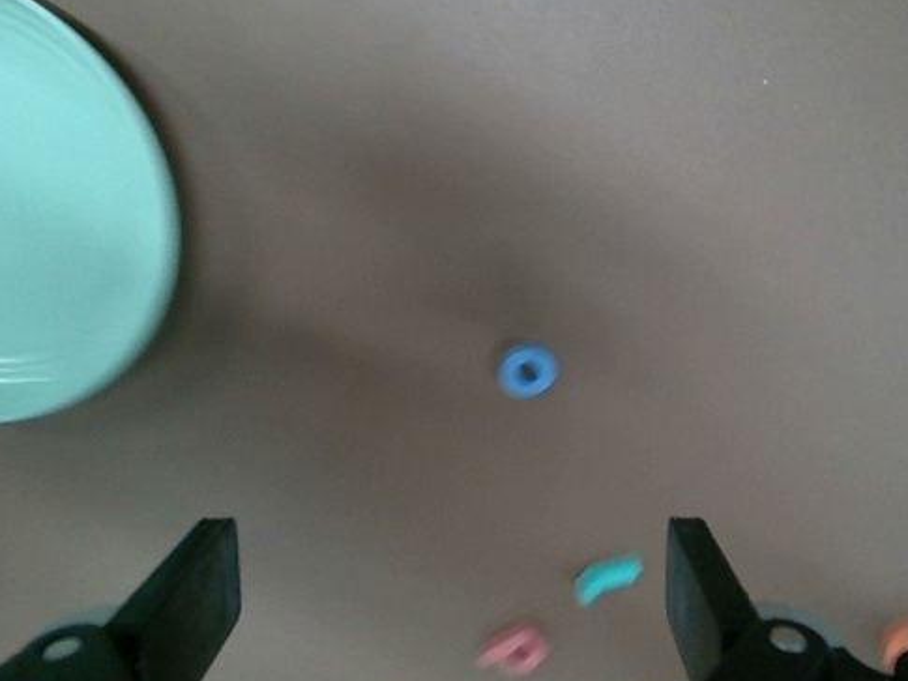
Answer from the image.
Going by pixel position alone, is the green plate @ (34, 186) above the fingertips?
Yes.
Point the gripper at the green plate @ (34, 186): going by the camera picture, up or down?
Needs to go up.
